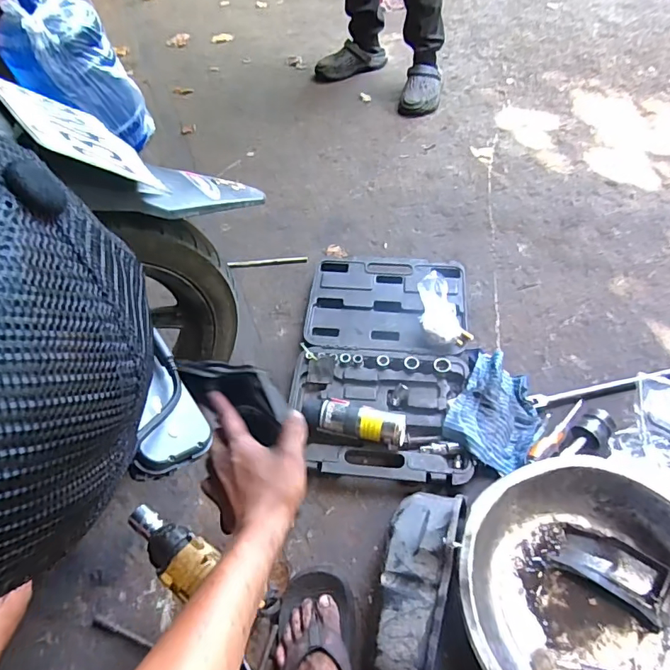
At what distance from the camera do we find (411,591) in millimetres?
635

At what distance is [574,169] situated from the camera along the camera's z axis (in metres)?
1.349

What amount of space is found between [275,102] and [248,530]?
5.093ft

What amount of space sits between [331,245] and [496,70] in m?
1.081

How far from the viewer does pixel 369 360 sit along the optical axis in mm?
922

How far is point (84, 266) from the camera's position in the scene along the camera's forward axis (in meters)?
0.137

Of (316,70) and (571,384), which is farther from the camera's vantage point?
(316,70)

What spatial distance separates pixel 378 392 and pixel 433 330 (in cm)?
16.1

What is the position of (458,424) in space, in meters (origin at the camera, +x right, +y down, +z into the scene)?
(0.210, 0.152, 0.810)

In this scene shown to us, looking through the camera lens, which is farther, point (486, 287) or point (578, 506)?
point (486, 287)

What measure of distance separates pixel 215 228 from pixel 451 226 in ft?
2.009

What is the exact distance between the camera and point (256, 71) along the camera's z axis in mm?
1772

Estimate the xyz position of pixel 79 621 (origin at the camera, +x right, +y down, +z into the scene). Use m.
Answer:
(-0.411, 0.462, 0.770)

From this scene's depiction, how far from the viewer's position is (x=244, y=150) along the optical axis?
145.4cm

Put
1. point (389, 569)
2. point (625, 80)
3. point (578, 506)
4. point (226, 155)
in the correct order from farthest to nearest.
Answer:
point (625, 80) > point (226, 155) > point (578, 506) > point (389, 569)

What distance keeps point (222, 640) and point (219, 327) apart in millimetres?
546

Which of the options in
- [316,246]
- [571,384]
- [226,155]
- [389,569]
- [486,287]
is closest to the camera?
[389,569]

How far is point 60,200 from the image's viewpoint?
0.130 meters

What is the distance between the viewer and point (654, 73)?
65.21 inches

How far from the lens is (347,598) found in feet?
2.319

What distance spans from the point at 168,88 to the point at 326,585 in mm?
1720

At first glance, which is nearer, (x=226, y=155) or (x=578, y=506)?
(x=578, y=506)

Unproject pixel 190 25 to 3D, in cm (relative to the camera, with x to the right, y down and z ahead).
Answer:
(-62.2, -133.4, 206.1)
